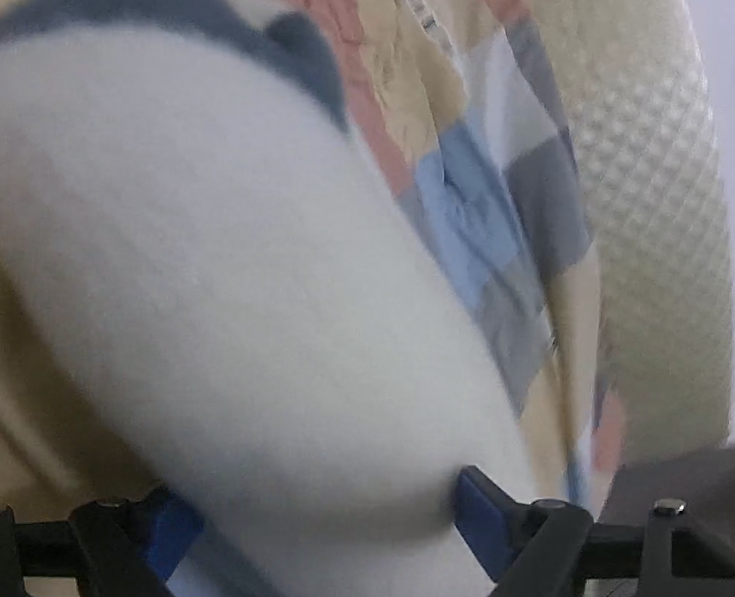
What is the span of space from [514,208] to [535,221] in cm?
6.0

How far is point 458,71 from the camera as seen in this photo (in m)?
0.58

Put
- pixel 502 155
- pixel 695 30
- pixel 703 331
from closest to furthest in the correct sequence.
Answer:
1. pixel 502 155
2. pixel 695 30
3. pixel 703 331

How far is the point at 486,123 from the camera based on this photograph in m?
0.71

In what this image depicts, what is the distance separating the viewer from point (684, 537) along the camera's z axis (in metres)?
0.08

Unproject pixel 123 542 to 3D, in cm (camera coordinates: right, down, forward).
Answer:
(-4.0, 4.0, 7.8)

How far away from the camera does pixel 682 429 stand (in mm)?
1365

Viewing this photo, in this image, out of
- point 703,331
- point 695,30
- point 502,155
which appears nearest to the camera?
point 502,155

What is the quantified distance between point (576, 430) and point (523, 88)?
51.2 cm

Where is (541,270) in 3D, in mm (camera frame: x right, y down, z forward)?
(246, -43, 754)

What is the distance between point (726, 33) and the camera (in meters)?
0.94

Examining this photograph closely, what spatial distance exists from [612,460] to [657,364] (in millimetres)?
340

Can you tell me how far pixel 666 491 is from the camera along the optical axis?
155.4 cm

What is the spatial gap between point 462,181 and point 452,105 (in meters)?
0.09

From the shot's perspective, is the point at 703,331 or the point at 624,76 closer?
the point at 624,76

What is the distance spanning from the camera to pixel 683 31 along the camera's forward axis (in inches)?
35.10

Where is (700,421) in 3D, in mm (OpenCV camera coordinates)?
(961, 327, 1341)

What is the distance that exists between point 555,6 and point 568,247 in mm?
542

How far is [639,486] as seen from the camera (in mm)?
1561

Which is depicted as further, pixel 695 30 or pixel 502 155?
pixel 695 30

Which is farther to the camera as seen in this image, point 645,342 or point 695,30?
point 645,342

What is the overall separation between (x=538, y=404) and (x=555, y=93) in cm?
43.8

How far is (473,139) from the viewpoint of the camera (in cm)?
60.4
